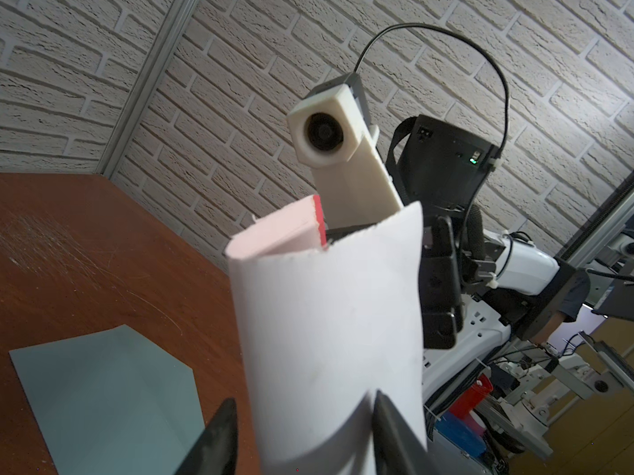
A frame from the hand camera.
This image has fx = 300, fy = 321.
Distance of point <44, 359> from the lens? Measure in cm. About 33.5 centimeters from the camera.
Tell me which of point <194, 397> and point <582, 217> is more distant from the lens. That's point <582, 217>.
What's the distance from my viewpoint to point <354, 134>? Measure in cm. About 15.2 centimeters from the camera.
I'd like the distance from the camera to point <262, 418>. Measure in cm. I'd say 7.5 centimeters.
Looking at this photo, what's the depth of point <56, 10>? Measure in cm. Looks like 49.8 centimeters.
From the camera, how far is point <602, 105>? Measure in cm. I'd say 64.1 centimeters.
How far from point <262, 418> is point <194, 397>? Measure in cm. That's roughly 41.7 centimeters.
